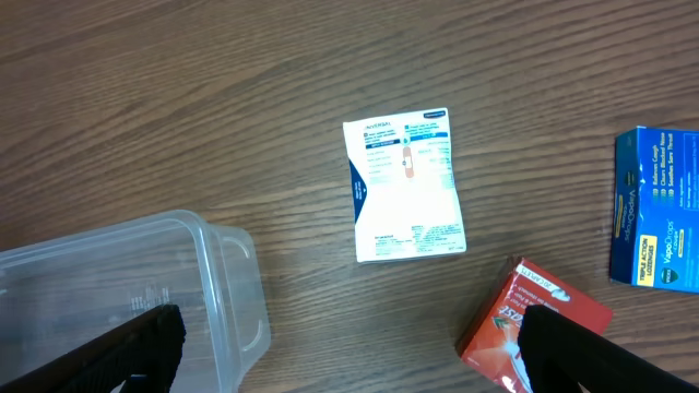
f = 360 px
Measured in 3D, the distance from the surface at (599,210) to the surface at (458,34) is 19 centimeters.
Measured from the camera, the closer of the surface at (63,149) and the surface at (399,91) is the surface at (399,91).
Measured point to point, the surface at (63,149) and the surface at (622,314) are 53 centimeters apart.
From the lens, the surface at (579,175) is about 28 centimeters away.
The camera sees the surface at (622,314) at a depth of 27 centimeters.
